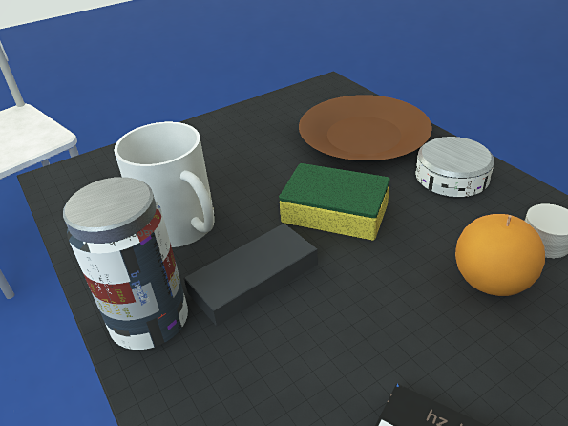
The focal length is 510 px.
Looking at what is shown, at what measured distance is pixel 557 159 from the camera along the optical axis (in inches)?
88.34

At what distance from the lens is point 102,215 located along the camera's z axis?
36.4 cm

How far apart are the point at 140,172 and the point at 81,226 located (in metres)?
0.14

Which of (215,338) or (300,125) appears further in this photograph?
(300,125)

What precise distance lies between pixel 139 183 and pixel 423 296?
0.883ft

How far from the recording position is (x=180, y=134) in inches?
21.39

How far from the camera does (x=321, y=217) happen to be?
1.750 feet

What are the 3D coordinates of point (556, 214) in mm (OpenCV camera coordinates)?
(269, 1, 499)

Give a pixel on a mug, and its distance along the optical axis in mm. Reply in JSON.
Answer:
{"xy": [171, 176], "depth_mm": 488}

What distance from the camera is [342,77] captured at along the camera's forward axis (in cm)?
84.4

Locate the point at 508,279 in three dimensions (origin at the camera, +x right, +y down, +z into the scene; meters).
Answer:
(0.188, 0.055, 0.423)

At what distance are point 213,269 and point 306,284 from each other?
0.295ft

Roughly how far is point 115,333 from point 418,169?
37.4 centimetres

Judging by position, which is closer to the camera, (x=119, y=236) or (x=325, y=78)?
(x=119, y=236)

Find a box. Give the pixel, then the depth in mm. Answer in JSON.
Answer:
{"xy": [250, 273], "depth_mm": 471}

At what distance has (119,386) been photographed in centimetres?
41.3

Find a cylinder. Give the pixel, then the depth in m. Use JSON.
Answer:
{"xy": [554, 228], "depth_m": 0.483}

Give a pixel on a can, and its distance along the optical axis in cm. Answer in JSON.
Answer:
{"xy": [454, 167], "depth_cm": 56.3}

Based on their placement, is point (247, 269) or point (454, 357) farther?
point (247, 269)

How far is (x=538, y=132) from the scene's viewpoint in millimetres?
2433

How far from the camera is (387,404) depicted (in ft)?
1.22
